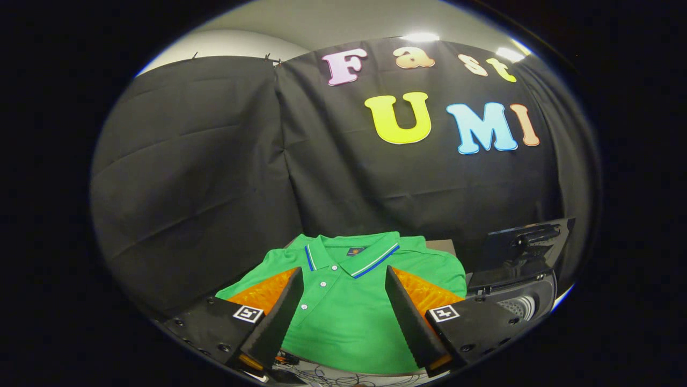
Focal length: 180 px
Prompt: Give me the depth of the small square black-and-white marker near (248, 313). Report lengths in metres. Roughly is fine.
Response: 0.06m from the camera.

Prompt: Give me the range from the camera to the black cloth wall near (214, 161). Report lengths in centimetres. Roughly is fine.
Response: It's about 52cm away.

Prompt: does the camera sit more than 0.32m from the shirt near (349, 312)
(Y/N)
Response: N.

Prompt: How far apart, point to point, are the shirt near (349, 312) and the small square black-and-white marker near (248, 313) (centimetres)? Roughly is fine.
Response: Roughly 18cm in a straight line.

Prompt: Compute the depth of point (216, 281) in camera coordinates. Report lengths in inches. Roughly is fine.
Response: It's about 19in away.

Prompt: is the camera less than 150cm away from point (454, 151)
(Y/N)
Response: Y.

